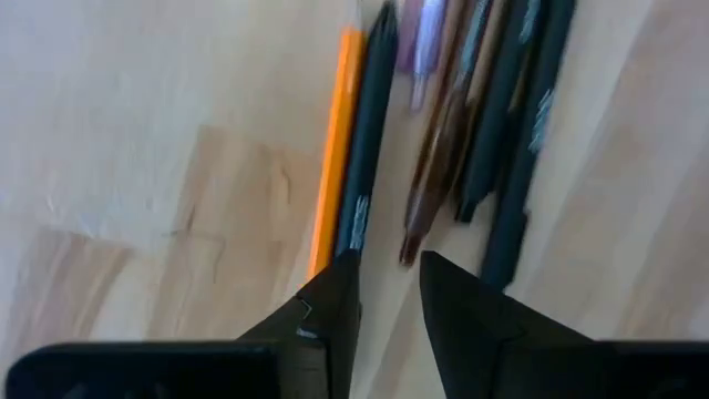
**Question:** Please tell me the depth of the black pen at pixel [368, 133] as seen from the camera. Tell me briefly.
**Answer:** Close to 12.2 centimetres.

**Question:** What's the z-distance of the spot at [336, 222] from the camera? Tell me briefly.
**Answer:** Looks like 12.9 centimetres.

**Question:** Work out how far the spot at [534, 205] is from the camera's viewpoint. Tell me briefly.
**Answer:** About 14.1 centimetres from the camera.

